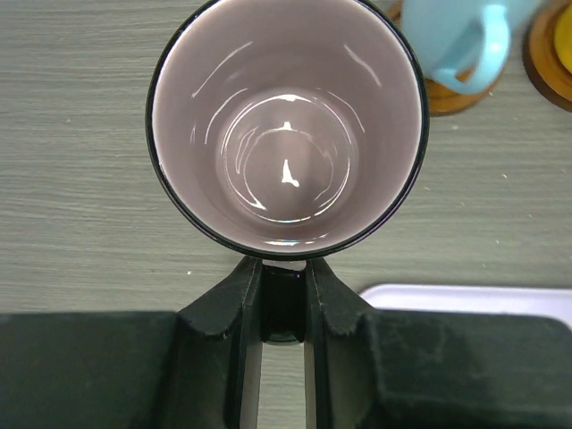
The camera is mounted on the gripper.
Would you say point column 161, row 42 or point column 352, row 132 is farther from the camera?
Answer:
Ranking point column 161, row 42 and point column 352, row 132 by depth, the farther comes out as point column 161, row 42.
Find the distance between point column 283, row 283 and the camera.
Answer:
The image puts point column 283, row 283 at a depth of 12.4 centimeters.
Determine whether point column 84, row 90 is positioned at a distance of less than 60 centimeters from the camera.
Answer:
yes
Give me the direct distance from point column 283, row 283 to point column 161, row 42.
Answer:
The estimated distance from point column 161, row 42 to point column 283, row 283 is 29.1 centimeters.
Range to point column 498, row 79?
Answer:
Looking through the camera, point column 498, row 79 is about 28.2 centimeters away.
